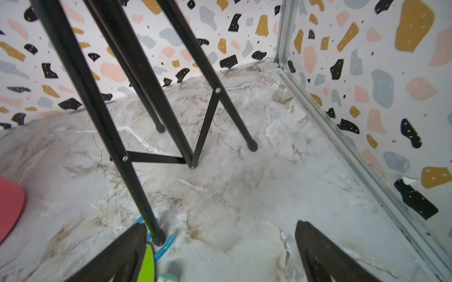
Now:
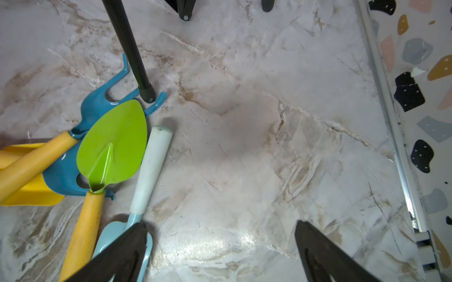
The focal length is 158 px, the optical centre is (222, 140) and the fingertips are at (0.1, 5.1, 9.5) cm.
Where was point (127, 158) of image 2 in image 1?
out of view
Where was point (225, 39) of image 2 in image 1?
[224, 177]
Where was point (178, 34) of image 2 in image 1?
[187, 179]
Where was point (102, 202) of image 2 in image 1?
out of view
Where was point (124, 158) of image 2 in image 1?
out of view
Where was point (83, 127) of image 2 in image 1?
out of view
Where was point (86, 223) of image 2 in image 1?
out of view
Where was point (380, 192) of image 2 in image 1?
out of view
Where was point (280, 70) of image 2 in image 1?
[274, 197]
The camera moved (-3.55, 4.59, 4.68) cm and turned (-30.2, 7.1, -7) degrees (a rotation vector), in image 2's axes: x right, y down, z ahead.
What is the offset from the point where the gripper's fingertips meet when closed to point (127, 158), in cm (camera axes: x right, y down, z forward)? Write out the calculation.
Same point in image 1: out of view, so can't triangulate
Depth by eye ≈ 19.3 cm
Right of the camera = (x − centre x) × depth ÷ focal length = (127 − 222) × 19.3 ÷ 158 = -11.6 cm
Down from the camera = (y − centre y) × depth ÷ focal length = (158 − 140) × 19.3 ÷ 158 = 2.2 cm
From the fingertips = (right, down, depth) − fingertips = (-11.6, 2.2, 19.3) − (0.1, 5.1, 9.5) = (-11.7, -2.9, 9.8) cm
Would closing now pinch that exact spot? no
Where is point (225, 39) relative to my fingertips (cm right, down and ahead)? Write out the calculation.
Same point in image 1: (224, 177)
Lens distortion: small, but non-square pixels can throw off triangulation
Depth by eye ≈ 23.0 cm
Right of the camera ≈ 0.5 cm
Down from the camera ≈ -13.6 cm
From the fingertips = (right, down, depth) − fingertips = (0.5, -13.6, 23.0) − (0.1, 5.1, 9.5) = (0.4, -18.7, 13.5) cm
Would closing now pinch that exact spot? no
